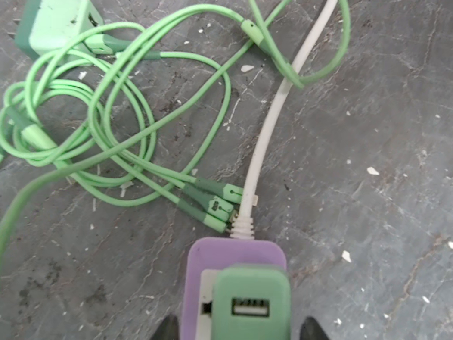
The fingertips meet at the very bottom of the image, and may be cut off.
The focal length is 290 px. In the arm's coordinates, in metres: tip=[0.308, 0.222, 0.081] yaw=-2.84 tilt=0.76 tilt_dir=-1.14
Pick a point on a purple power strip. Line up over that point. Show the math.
Purple power strip: pixel (216, 252)
Spot straight below the gripper: (236, 329)
Offset right in the image ≈ -0.015 m
Offset up in the image ≈ 0.022 m
Image right, in the arm's axes = (cos(yaw), sin(yaw)) = (cos(-2.84), sin(-2.84)) = (-0.955, -0.297)
Image up, in the arm's axes = (-sin(yaw), cos(yaw)) = (0.297, -0.955)
Move = offset right * image right + offset up * image up = -0.015 * (-0.955, -0.297) + 0.022 * (0.297, -0.955) = (0.021, -0.017) m
Target = tip + move = (0.308, 0.222) + (0.021, -0.017) = (0.329, 0.205) m
Distance to move = sqrt(0.021^2 + (-0.017)^2) = 0.027 m
Lined up before moving (within 0.02 m)? 0.027 >= 0.02, so no
